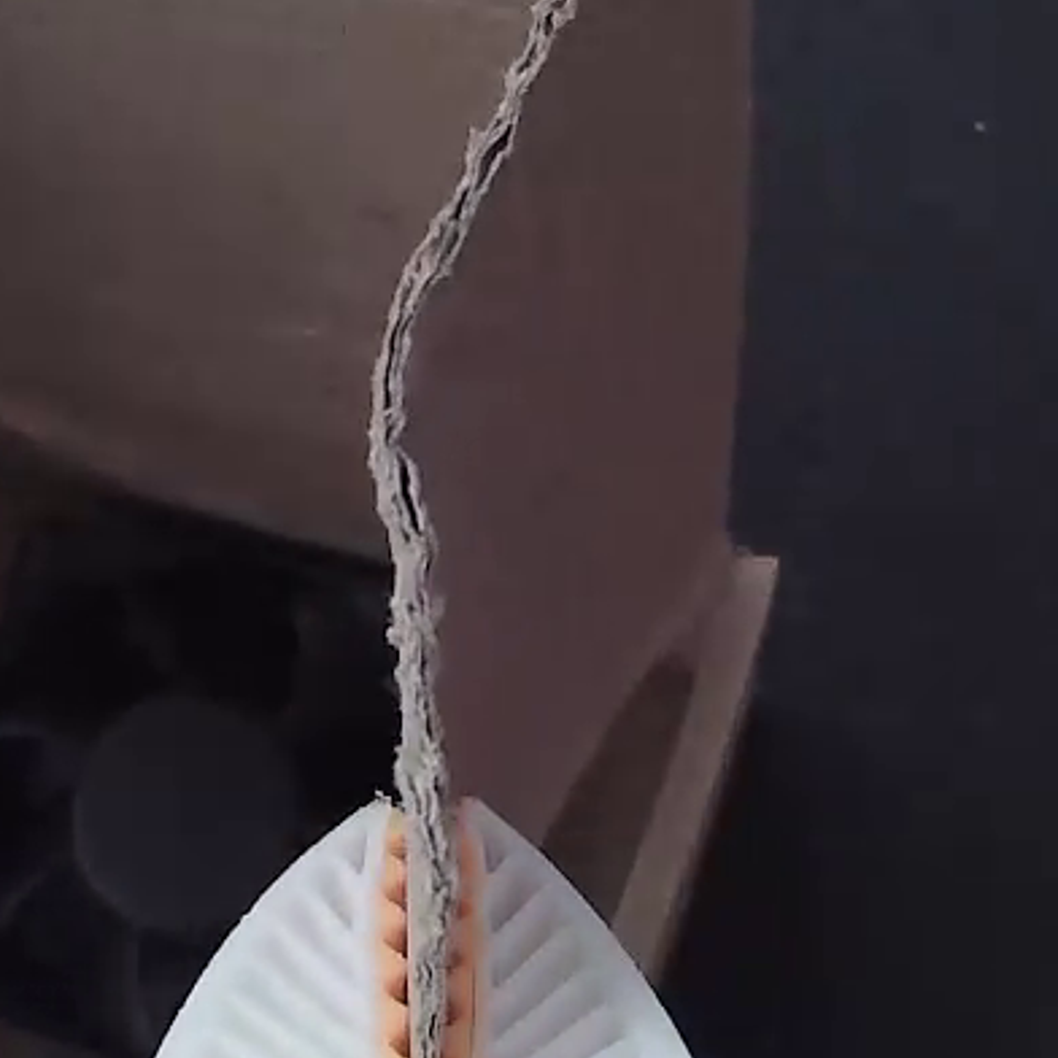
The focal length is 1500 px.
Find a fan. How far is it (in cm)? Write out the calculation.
Position in the image: (184, 708)
Edge pixels: (84, 1044), (245, 532)
Size in the image = √((245 - 84)² + (1044 - 532)²) = 537 px
Physical size ≈ 10.2 cm
Distance = focal length · physical size / size in the image = 1500 · 10.2 / 537 = 28.5 cm
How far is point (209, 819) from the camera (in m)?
0.26
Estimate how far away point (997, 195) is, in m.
0.27
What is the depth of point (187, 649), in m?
0.27
